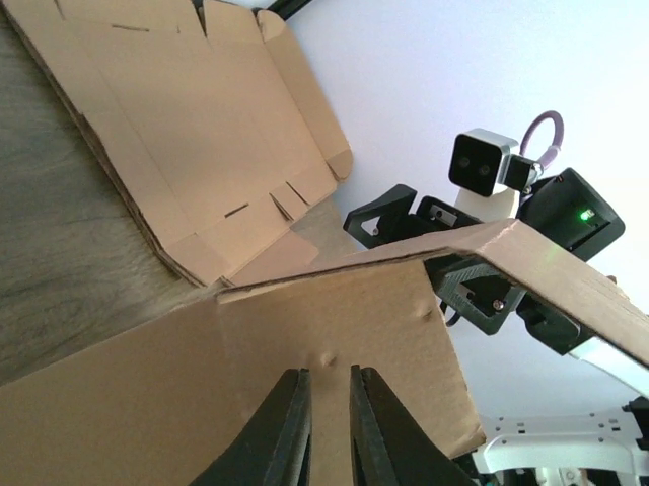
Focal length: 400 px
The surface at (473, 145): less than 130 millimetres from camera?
No.
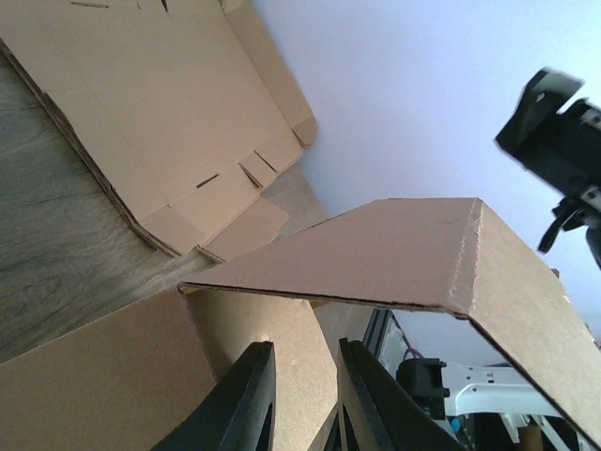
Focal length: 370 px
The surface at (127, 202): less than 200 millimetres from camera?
No.
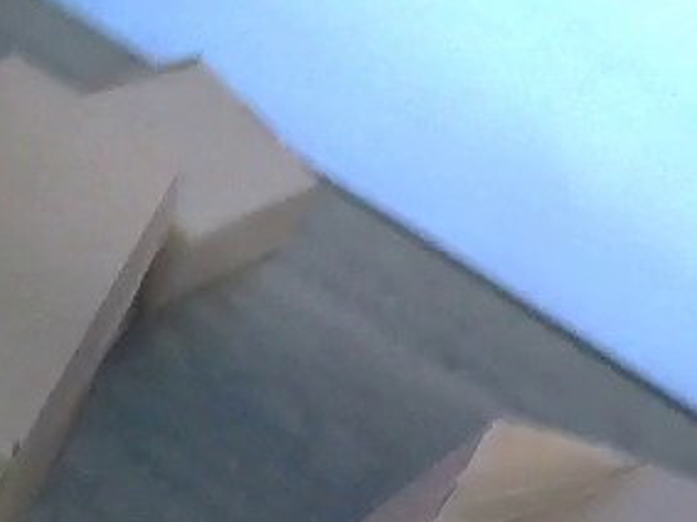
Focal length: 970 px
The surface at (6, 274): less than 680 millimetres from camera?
Yes.
